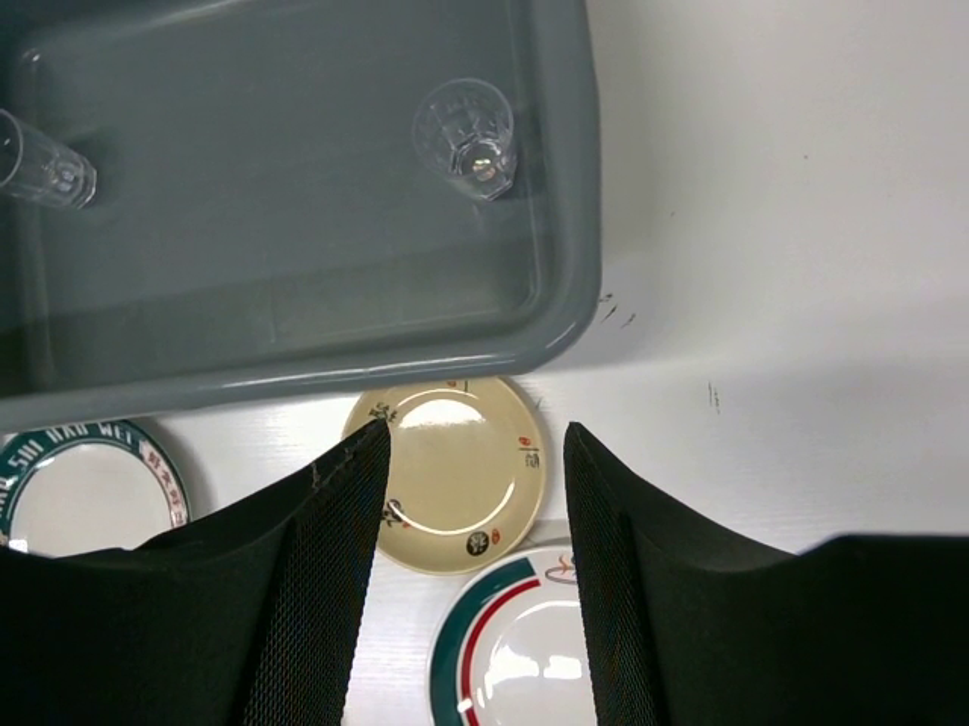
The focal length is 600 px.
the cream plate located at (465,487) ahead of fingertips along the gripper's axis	123 millimeters
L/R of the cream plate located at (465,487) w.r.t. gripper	Left
